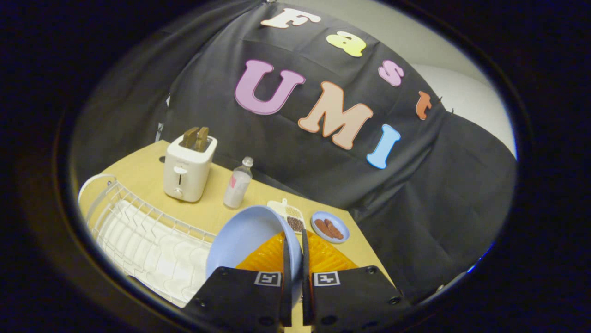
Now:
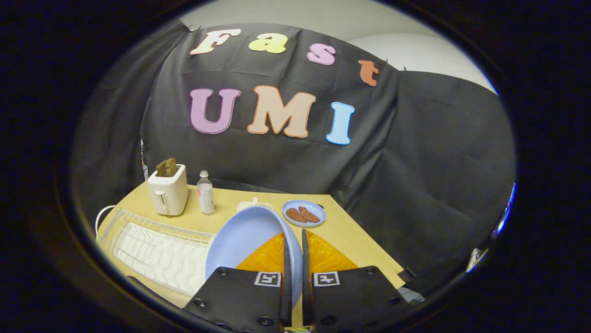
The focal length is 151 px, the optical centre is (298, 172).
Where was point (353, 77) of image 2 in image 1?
[409, 105]
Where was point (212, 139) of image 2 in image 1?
[251, 119]
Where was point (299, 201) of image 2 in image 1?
[326, 214]
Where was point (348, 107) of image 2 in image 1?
[395, 134]
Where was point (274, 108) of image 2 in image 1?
[333, 110]
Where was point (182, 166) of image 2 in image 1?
[214, 141]
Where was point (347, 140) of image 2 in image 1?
[383, 165]
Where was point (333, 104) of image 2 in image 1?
[384, 126]
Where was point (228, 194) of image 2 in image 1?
[255, 188]
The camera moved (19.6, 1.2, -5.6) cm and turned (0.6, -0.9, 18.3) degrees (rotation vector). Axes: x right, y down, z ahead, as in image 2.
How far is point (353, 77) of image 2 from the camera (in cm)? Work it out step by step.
In image 1: (409, 105)
Lens distortion: too large to triangulate
Estimated depth ≈ 77.7 cm
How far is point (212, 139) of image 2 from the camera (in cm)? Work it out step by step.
In image 1: (251, 119)
Lens distortion: too large to triangulate
Estimated depth ≈ 73.5 cm
